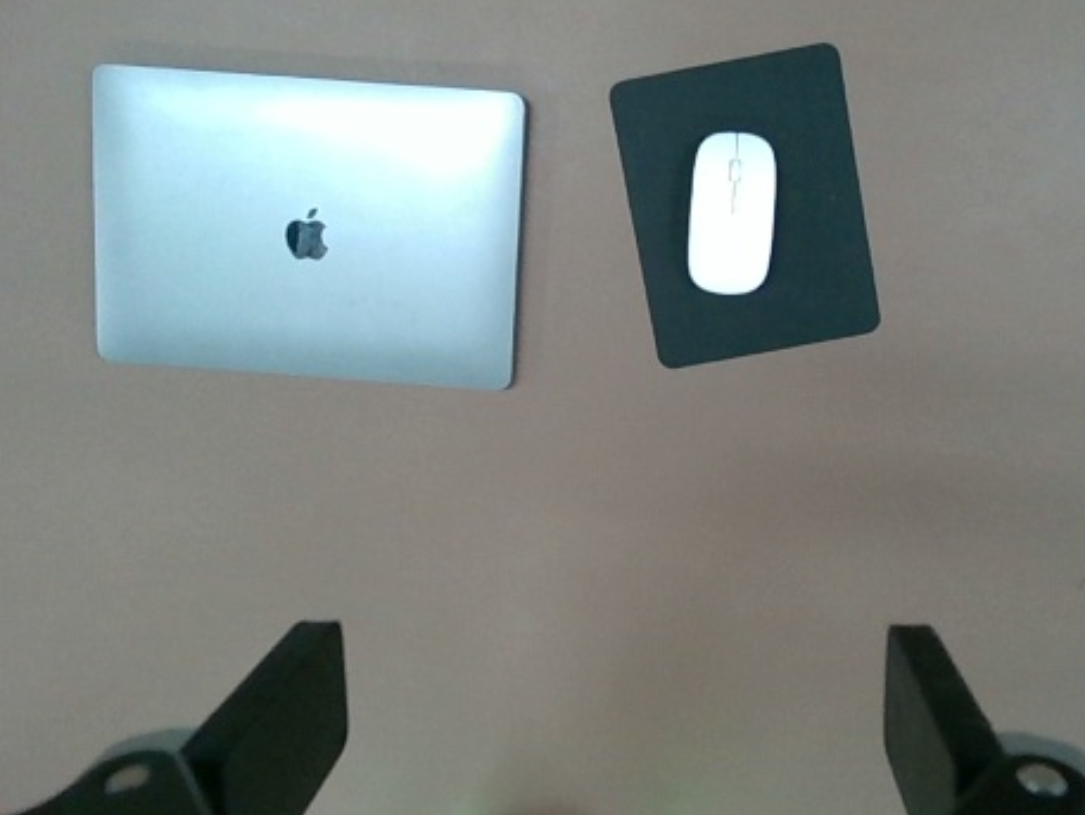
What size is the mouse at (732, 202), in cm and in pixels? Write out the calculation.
Actual size ~ 11.2 cm
Edge pixels: (727, 293), (737, 131)
Apparent size = sqrt((737 - 727)**2 + (293 - 131)**2) = 162 px
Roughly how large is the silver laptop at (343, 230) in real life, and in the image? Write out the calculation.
Actual size ~ 30.4 cm
Edge pixels: (96, 213), (517, 242)
Apparent size = sqrt((517 - 96)**2 + (242 - 213)**2) = 422 px
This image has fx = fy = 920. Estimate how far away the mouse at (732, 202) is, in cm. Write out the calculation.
Depth = focal length * actual size / apparent size = 920 * 11.2 / 162 = 63.6 cm
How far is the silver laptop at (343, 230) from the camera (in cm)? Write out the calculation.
Depth = focal length * actual size / apparent size = 920 * 30.4 / 422 = 66.3 cm
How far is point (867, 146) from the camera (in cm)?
65.4
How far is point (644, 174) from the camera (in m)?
0.66
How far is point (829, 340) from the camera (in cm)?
67.4
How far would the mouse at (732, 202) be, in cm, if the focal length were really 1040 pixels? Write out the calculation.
Depth = focal length * actual size / apparent size = 1040 * 11.2 / 162 = 71.9 cm
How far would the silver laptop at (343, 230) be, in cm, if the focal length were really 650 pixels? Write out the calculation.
Depth = focal length * actual size / apparent size = 650 * 30.4 / 422 = 46.8 cm
